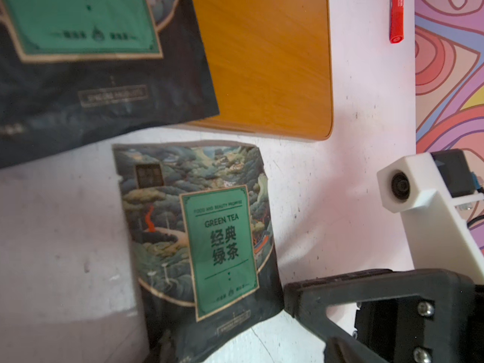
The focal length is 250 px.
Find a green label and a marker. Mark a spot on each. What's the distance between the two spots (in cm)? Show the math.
Green label: pixel (215, 210), depth ≈ 11.5 cm
Marker: pixel (397, 21), depth ≈ 33.3 cm
Difference across the image ≈ 31.5 cm
Depth difference = 33.3 - 11.5 = 21.8 cm
Straight-line distance = √(difference across the image² + depth difference²) = √(31.5² + 21.8²) = 38.3 cm
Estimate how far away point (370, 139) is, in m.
0.285
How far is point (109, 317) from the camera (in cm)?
8.6
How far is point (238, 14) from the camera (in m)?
0.115
